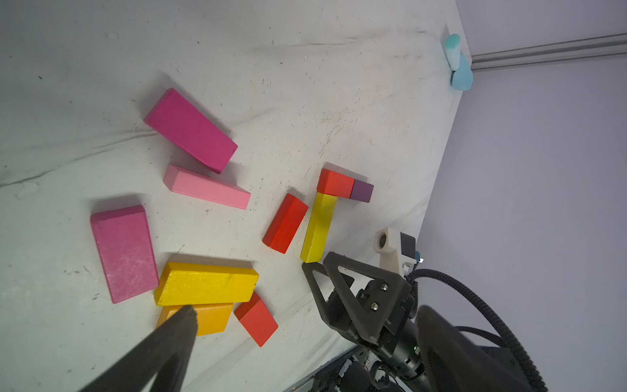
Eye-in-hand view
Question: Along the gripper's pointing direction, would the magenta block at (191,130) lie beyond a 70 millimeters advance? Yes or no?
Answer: Yes.

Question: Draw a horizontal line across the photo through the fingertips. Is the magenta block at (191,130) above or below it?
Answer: Above.

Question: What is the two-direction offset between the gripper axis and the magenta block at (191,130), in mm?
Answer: Left 86 millimeters, then up 53 millimeters.

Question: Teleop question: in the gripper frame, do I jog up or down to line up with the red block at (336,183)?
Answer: Down.

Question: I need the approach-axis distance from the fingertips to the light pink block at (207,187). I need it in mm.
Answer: 89 millimeters.

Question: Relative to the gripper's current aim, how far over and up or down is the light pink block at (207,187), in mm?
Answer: Left 76 millimeters, then up 17 millimeters.

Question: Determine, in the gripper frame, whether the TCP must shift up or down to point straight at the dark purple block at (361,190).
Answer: Down.

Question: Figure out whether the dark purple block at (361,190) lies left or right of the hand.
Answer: Right.

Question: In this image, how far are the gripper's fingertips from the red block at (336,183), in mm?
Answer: 214 millimeters.

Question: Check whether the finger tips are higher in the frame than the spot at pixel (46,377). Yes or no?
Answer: Yes.

